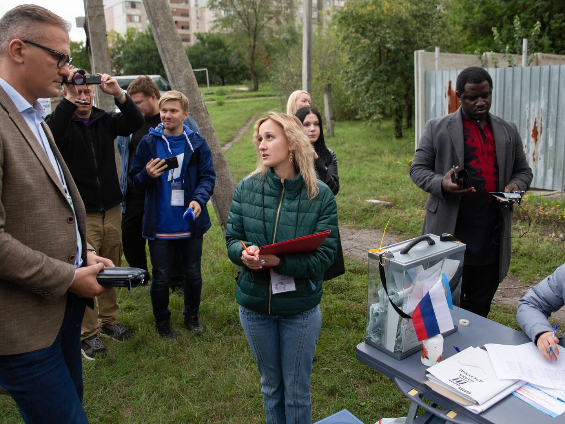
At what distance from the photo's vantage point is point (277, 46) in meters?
44.5

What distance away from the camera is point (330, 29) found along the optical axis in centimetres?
1884

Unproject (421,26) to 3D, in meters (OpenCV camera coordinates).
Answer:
(3.79, -5.05, 13.35)

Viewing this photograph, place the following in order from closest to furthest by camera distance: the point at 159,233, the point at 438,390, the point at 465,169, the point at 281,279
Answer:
the point at 438,390 < the point at 281,279 < the point at 465,169 < the point at 159,233

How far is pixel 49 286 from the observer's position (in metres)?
1.82

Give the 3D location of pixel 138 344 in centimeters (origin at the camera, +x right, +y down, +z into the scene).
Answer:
(-118, 109, 410)

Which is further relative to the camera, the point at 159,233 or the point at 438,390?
the point at 159,233

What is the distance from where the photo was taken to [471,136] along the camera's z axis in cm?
334

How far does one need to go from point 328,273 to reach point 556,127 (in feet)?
19.5

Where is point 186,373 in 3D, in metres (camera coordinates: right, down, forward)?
(-0.70, 1.19, 3.67)

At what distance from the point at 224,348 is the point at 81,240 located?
2.11 metres

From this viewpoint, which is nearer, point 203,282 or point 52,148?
point 52,148

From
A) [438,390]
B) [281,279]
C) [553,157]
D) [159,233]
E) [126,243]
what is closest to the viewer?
[438,390]

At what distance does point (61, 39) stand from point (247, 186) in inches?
44.9

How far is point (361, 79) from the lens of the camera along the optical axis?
14.1 meters

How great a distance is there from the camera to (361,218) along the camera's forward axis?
24.0ft

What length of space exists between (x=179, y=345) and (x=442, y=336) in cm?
243

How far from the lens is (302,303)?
2588mm

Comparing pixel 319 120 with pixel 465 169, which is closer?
pixel 465 169

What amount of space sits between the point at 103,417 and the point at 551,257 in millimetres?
4649

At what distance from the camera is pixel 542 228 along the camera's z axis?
20.6 feet

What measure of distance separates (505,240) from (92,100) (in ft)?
10.6

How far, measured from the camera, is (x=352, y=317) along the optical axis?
14.4ft
